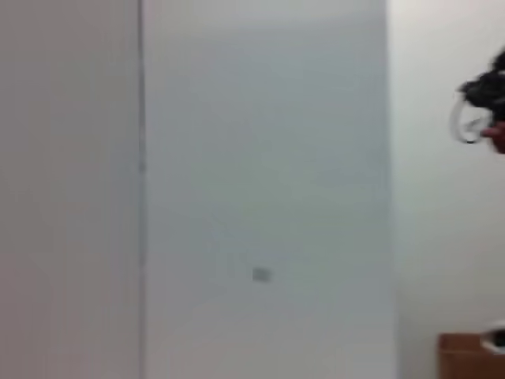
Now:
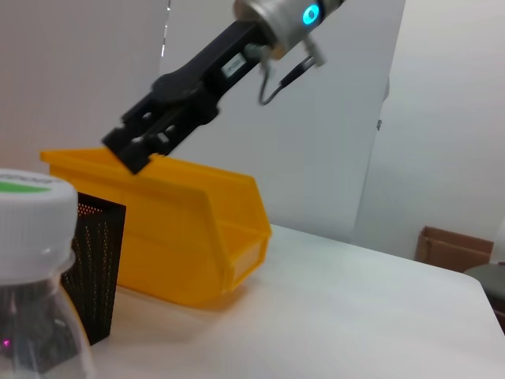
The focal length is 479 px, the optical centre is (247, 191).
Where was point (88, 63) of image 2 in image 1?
[58, 339]
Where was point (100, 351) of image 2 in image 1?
out of view
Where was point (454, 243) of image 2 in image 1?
[474, 348]
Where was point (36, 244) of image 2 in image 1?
out of view
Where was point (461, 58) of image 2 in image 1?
[420, 164]
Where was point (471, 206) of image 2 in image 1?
[477, 305]
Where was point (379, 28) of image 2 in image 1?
[364, 211]
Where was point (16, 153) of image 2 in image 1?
out of view
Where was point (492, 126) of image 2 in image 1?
[471, 221]
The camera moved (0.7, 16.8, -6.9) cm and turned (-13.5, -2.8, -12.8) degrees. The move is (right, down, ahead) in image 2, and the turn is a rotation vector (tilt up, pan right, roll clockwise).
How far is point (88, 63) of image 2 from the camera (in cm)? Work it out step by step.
Same point in image 1: (58, 339)
Lens distortion: small
Corrected for the turn = (58, 339) rotated by (13.5, 2.8, 12.8) degrees = (76, 181)
Parallax in y = 181 - 63 = 118 px
Pixels from centre = 181 - 191 = -10 px
Depth = (focal length · move down - pixels from centre · move ahead) / parallax = (479 · 16.8 - (-10) · (-6.9)) / 118 = (8047.2 - 69) / 118 = 7978.2 / 118 = 67.6 cm
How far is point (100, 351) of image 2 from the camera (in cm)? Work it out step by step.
Same point in image 1: out of view, so can't triangulate
Estimated depth ≈ 37.3 cm
